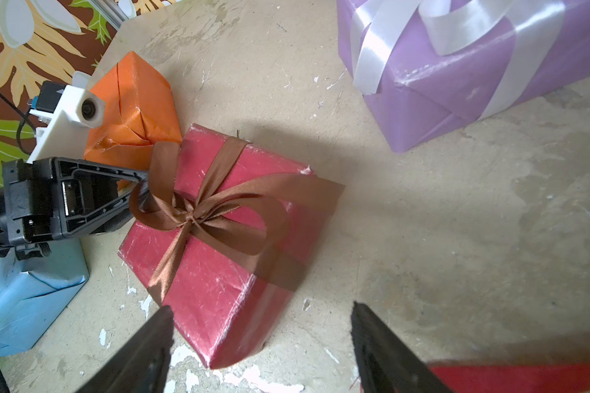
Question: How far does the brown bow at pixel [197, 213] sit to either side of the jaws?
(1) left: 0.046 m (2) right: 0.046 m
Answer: 1

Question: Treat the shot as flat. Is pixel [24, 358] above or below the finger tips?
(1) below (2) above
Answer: 1

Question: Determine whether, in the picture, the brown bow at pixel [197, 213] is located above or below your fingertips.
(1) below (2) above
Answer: 2

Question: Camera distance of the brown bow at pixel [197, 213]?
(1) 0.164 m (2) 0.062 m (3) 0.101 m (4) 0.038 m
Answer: 1

